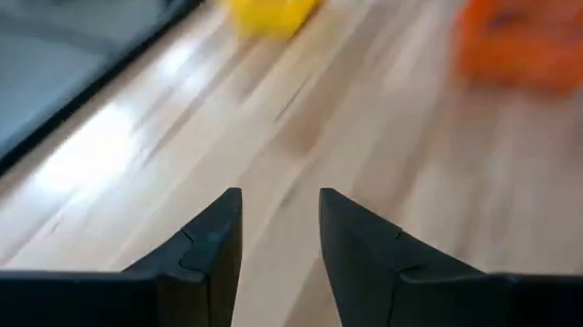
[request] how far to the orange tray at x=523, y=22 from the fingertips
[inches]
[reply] 15.6
